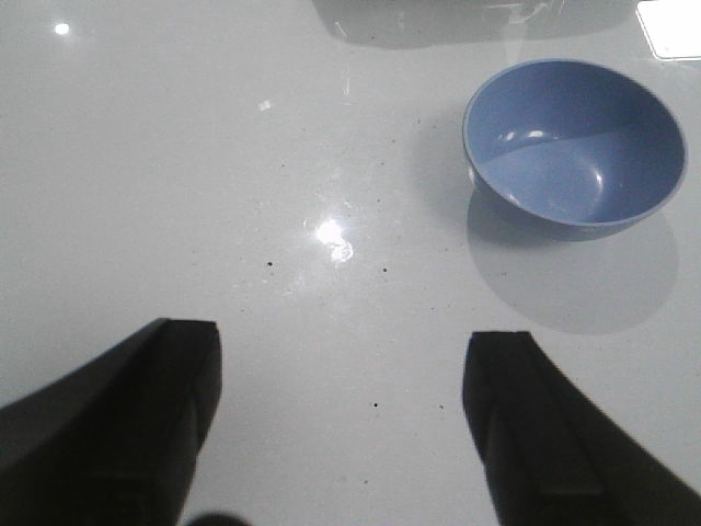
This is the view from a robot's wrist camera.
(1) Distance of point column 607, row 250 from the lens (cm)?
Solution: 35.8
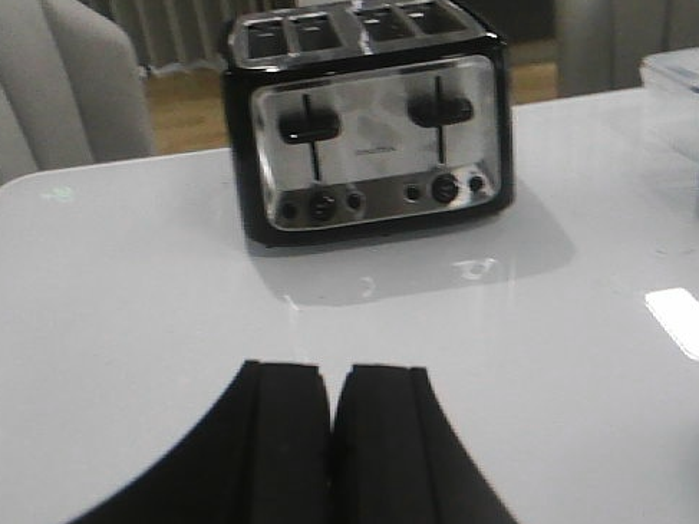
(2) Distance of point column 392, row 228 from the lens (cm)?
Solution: 66.3
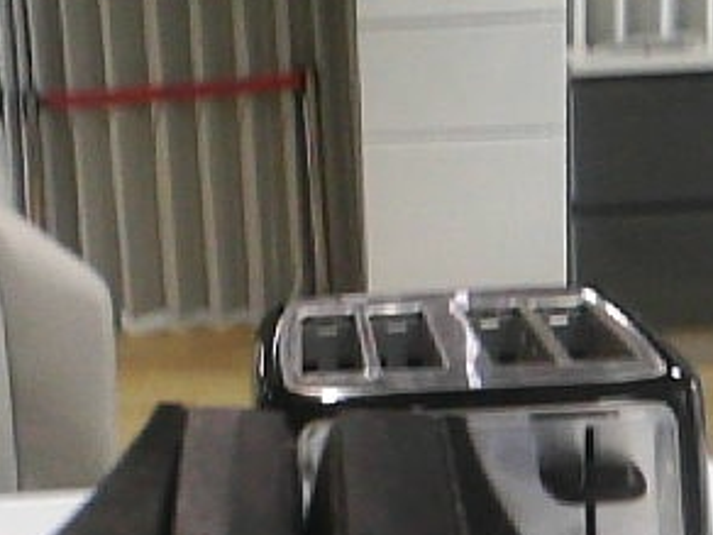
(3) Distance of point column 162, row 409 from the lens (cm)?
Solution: 11.7
